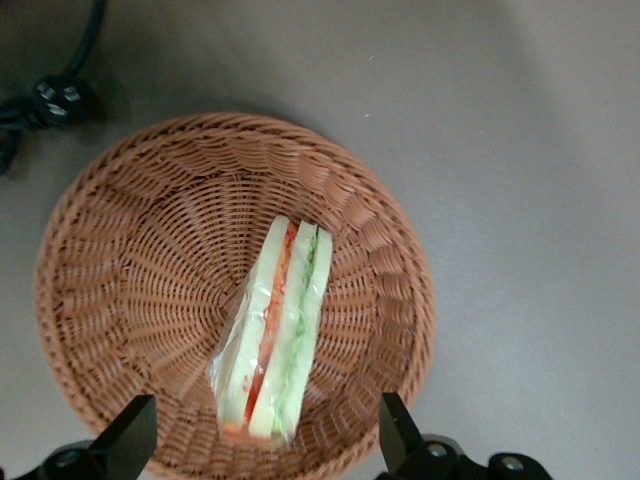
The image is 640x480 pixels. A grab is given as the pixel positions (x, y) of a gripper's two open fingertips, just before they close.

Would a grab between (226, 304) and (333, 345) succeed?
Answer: Yes

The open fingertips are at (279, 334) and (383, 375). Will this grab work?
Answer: No

